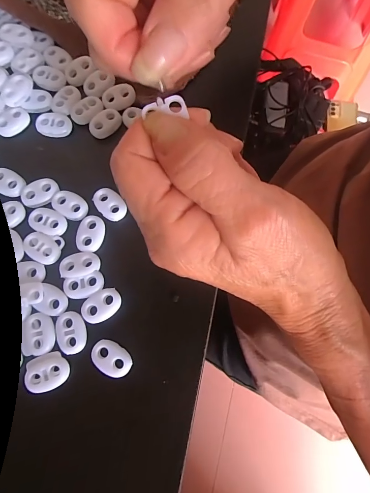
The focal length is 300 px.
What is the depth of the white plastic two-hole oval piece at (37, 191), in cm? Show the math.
Endpoints: (22, 202), (57, 184)
Actual size: about 2.4 cm
Size in pixels = sqrt((57 - 22)^2 + (202 - 184)^2) = 39 px
Distance = focal length * actual size / size in pixels = 300 * 2.4 / 39 = 18.5 cm
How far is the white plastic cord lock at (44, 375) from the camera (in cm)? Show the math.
Endpoints: (25, 372), (70, 372)
Actual size: about 2.4 cm
Size in pixels = 70 - 25 = 45 px
Distance = focal length * actual size / size in pixels = 300 * 2.4 / 45 = 16.0 cm
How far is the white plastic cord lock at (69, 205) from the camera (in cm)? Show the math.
Endpoints: (55, 194), (85, 216)
Actual size: about 2.3 cm
Size in pixels = sqrt((85 - 55)^2 + (216 - 194)^2) = 37 px
Distance = focal length * actual size / size in pixels = 300 * 2.3 / 37 = 18.6 cm
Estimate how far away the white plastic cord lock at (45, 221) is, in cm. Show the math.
Endpoints: (29, 215), (67, 228)
Actual size: about 2.4 cm
Size in pixels = sqrt((67 - 29)^2 + (228 - 215)^2) = 40 px
Distance = focal length * actual size / size in pixels = 300 * 2.4 / 40 = 18.0 cm
